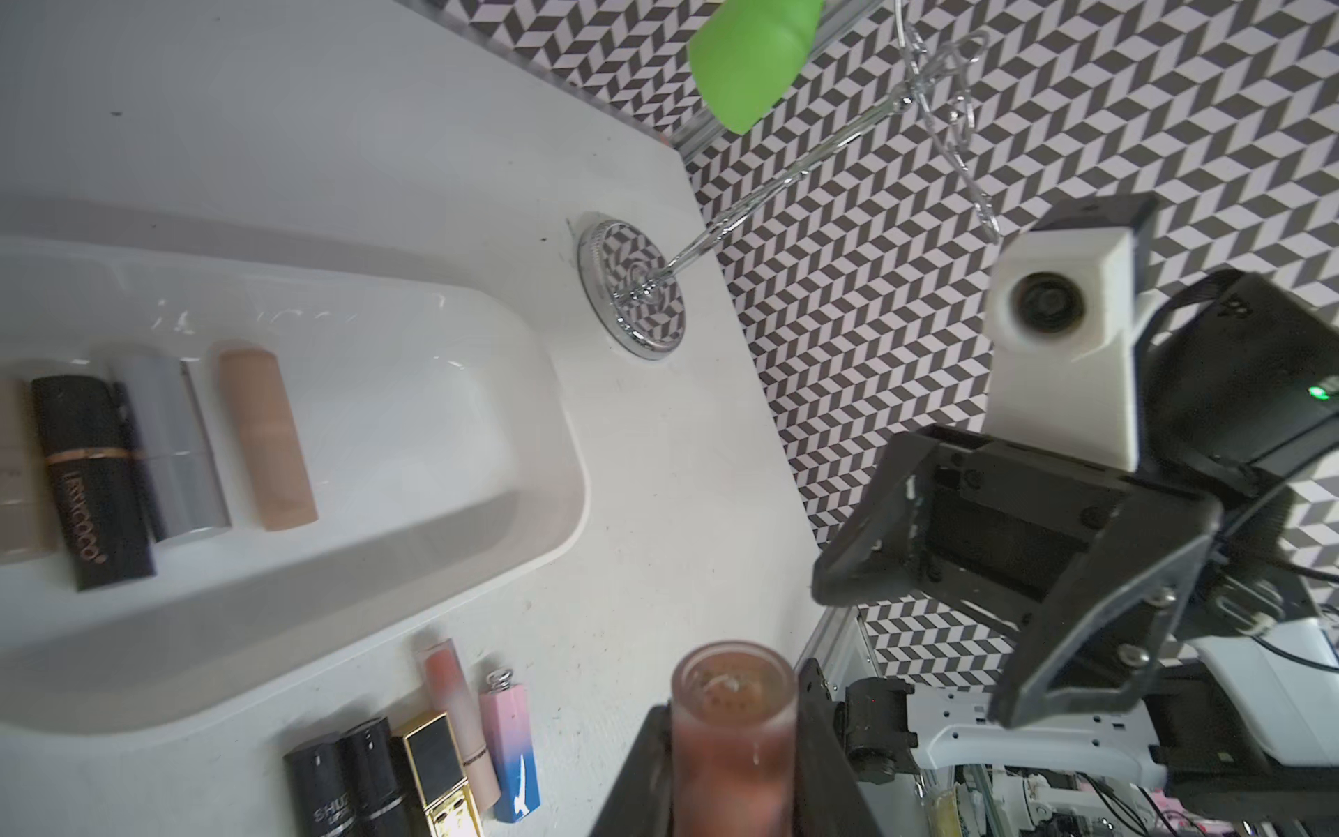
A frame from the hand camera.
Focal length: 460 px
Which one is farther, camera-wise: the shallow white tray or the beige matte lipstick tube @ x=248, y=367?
shallow white tray
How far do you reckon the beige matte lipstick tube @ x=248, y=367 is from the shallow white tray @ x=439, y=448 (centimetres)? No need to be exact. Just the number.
10
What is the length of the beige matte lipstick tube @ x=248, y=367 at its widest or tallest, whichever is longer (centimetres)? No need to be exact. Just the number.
9
